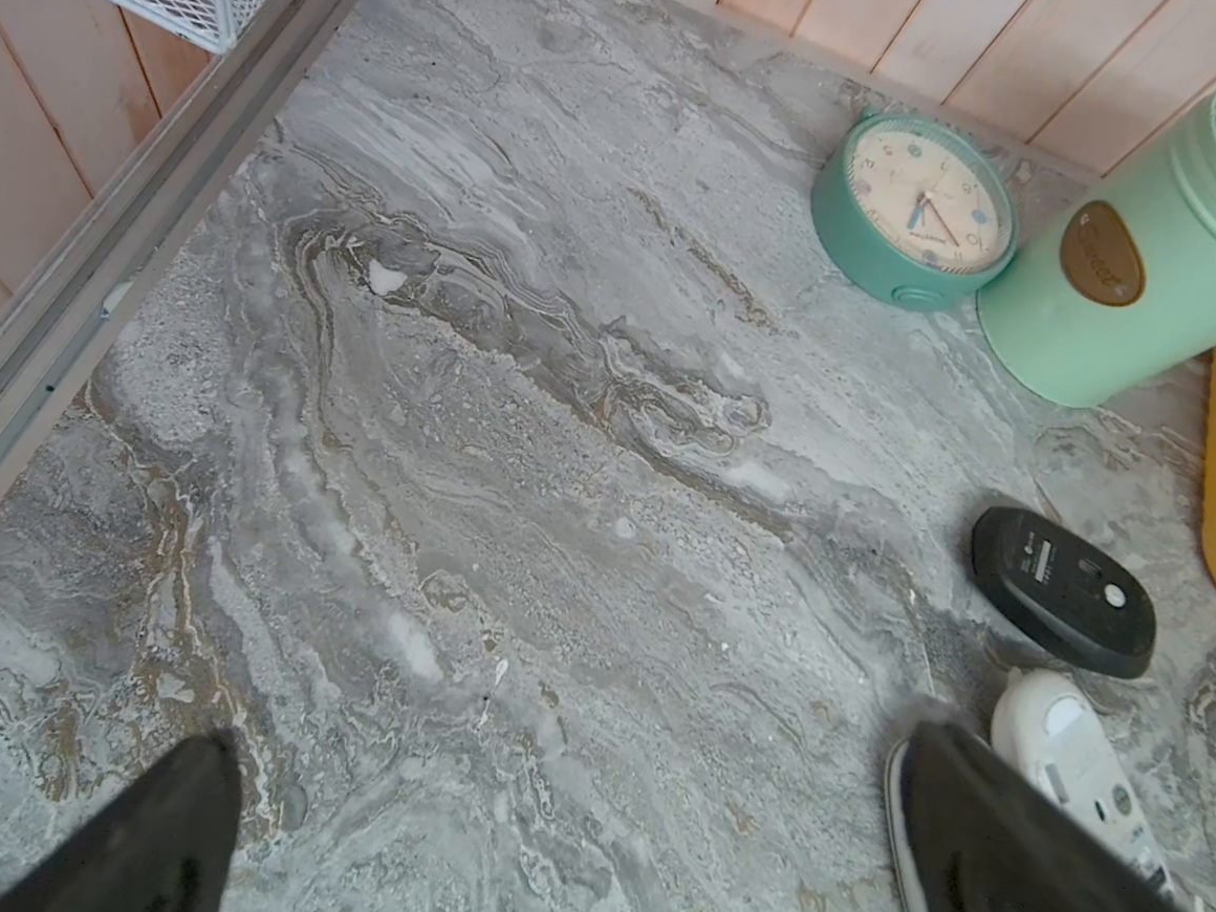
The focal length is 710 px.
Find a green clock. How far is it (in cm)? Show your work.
Location: (913, 211)
Edges: (842, 143), (983, 284)
Apparent span = sqrt((983 - 842)^2 + (284 - 143)^2) = 199 px
Actual span ≈ 11.4 cm
Depth = focal length * actual span / apparent span = 710 * 11.4 / 199 = 40.7 cm
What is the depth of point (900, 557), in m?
0.375
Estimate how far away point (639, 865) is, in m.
0.293
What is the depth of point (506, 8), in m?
0.485
